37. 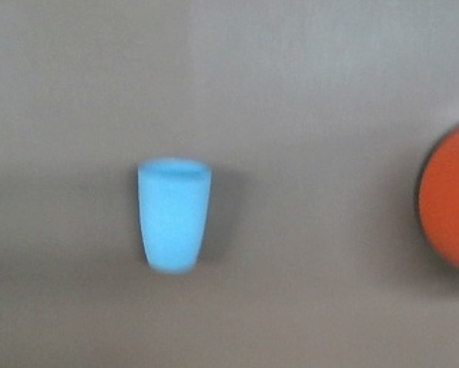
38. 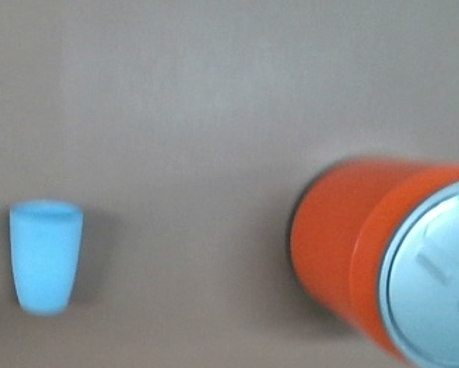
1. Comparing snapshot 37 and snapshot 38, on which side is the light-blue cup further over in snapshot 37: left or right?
right
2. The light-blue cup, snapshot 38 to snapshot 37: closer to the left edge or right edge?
right edge
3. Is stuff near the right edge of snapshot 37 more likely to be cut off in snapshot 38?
no
